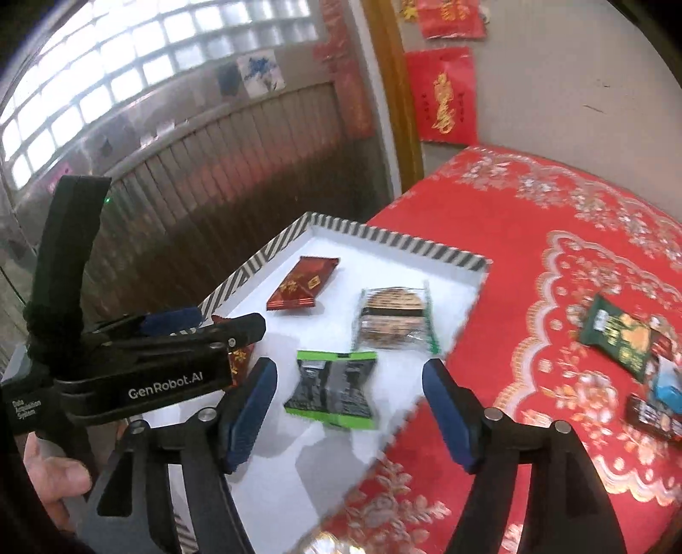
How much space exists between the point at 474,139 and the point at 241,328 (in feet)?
2.069

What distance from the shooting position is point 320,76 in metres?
0.390

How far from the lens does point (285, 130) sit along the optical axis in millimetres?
406

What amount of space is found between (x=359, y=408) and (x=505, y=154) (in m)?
0.574

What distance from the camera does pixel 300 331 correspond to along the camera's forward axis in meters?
0.236

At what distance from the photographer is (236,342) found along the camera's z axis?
0.134 metres

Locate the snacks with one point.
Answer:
(627,341)

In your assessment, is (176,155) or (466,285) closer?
(466,285)

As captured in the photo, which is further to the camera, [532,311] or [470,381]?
[532,311]

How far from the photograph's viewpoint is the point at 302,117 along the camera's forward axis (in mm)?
418

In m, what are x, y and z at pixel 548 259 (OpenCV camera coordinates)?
(0.223, -0.038, 0.227)

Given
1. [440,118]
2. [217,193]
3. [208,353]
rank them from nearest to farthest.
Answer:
[208,353] < [217,193] < [440,118]

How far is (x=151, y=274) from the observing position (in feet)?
1.082

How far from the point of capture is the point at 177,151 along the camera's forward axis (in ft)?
0.948

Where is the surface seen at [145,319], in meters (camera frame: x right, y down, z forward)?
(-0.151, 0.020, 0.152)

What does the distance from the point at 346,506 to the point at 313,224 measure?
29.8 centimetres

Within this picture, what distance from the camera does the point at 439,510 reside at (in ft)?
0.377

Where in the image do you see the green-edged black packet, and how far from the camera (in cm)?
[333,388], 15.8 cm

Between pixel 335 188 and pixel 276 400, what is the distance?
1.585ft
